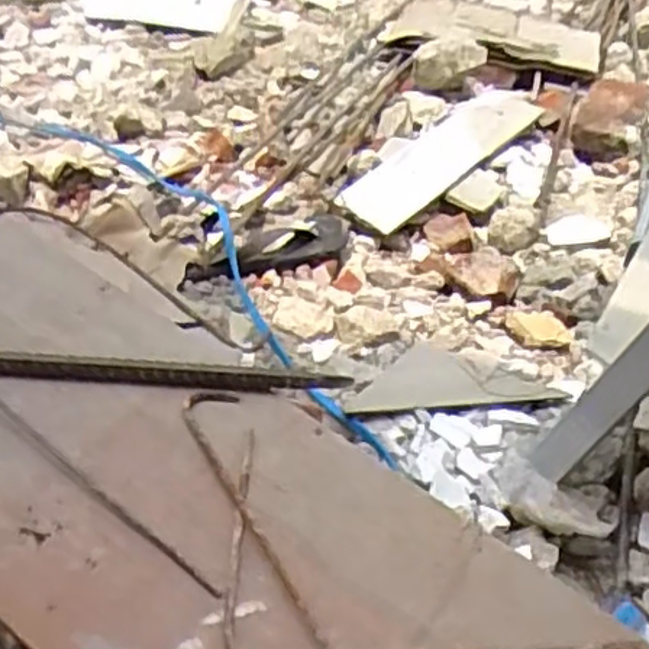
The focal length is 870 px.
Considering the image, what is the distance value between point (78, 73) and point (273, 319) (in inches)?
30.50

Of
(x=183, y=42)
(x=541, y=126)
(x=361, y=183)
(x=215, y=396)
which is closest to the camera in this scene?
(x=215, y=396)

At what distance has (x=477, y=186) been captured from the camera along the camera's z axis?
122.7 centimetres

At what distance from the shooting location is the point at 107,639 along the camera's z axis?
584mm

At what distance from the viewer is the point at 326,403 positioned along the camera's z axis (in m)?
0.848

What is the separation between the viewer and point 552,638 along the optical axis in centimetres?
64.4

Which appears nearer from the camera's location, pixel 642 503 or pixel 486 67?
pixel 642 503

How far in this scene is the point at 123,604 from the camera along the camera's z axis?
2.008 ft

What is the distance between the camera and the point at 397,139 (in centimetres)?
135.6

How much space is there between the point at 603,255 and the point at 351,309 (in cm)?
38.3

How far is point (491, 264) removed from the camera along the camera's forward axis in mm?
1093

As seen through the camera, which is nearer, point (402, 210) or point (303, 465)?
point (303, 465)

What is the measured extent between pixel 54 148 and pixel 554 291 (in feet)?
2.314

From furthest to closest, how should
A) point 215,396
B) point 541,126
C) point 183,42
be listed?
point 183,42 → point 541,126 → point 215,396

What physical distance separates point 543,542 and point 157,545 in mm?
331

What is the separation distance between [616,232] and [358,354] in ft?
1.559

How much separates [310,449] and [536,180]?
68.9 centimetres

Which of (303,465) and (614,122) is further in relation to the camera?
(614,122)

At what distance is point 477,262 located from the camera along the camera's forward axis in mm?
1092

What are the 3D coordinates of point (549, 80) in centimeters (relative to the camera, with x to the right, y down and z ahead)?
(39.5, -42.9, 153.9)

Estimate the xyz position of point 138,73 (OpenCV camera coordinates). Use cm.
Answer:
(-32.5, -43.9, 150.5)

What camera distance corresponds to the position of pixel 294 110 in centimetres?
139.7

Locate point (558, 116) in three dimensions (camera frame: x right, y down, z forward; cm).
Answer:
(37.8, -33.6, 141.9)
